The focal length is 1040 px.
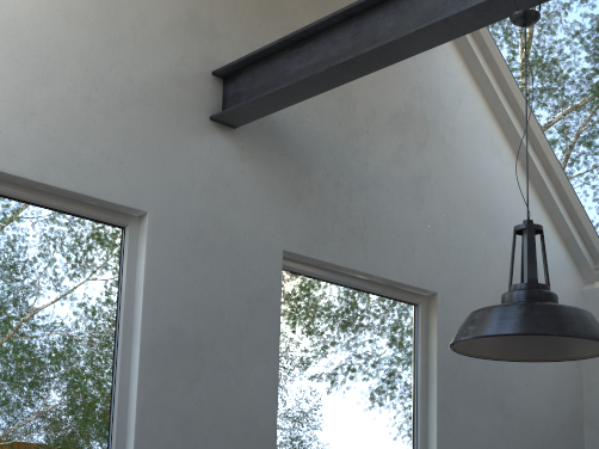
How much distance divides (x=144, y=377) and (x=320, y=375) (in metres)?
0.98

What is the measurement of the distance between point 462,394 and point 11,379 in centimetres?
234

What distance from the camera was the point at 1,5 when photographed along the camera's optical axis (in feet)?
12.0

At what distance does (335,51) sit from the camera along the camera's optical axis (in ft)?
12.7

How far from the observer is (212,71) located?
4305mm

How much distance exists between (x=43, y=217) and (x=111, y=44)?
0.73m

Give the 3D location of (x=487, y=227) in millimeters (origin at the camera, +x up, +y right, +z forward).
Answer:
(-24, 915, 5396)

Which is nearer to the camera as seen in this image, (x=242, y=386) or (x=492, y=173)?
(x=242, y=386)

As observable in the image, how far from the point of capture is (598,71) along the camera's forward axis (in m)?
5.31

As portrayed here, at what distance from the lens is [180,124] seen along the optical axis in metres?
4.13

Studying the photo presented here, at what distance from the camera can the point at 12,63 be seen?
3636mm

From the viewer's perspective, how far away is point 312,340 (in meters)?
4.51

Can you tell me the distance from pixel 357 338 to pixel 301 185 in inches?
28.9

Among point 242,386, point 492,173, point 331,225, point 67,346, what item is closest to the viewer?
point 67,346

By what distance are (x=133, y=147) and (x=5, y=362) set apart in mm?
972

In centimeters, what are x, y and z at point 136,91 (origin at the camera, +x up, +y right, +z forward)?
(51, -62, 400)

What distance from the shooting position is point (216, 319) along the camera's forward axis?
4.06m

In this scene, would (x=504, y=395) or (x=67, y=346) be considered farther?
(x=504, y=395)

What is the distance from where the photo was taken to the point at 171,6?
4.21 meters

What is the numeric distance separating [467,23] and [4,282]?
69.0 inches

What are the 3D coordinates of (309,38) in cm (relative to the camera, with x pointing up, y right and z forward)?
(68, 4, 399)

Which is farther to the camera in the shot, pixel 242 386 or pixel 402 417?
pixel 402 417

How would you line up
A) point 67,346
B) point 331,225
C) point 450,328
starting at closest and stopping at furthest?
1. point 67,346
2. point 331,225
3. point 450,328
